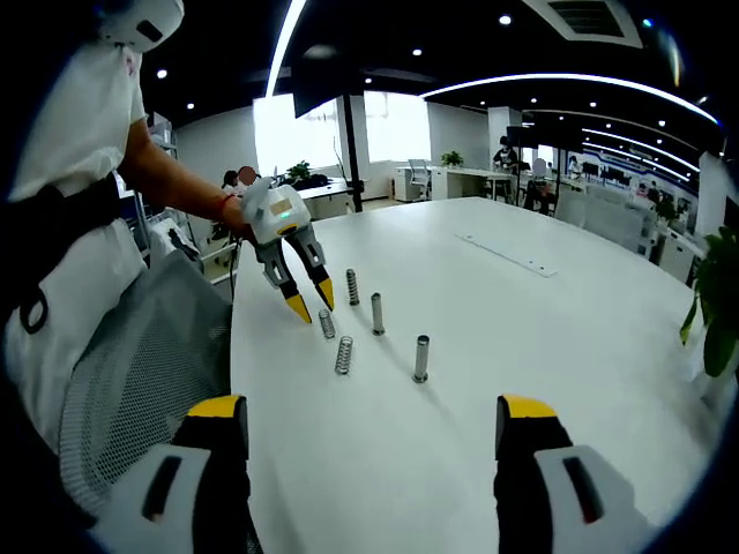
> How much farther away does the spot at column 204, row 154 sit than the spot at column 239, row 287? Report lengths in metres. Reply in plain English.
Just about 2.71 m.
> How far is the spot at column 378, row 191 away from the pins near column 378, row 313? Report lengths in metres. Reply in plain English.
My estimate is 5.16 m.
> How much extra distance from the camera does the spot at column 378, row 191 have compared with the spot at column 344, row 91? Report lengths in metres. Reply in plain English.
By about 4.26 m.
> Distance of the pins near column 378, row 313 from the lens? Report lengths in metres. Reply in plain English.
Its depth is about 0.30 m.
